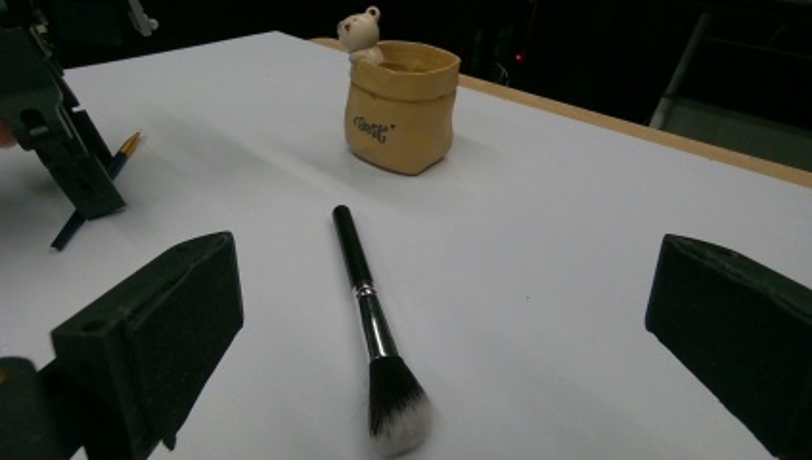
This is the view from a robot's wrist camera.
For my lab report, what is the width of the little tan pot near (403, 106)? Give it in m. Approximately 0.075 m.
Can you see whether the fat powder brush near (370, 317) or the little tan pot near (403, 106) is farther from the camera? The little tan pot.
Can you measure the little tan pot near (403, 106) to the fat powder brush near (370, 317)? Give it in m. Approximately 0.152 m.
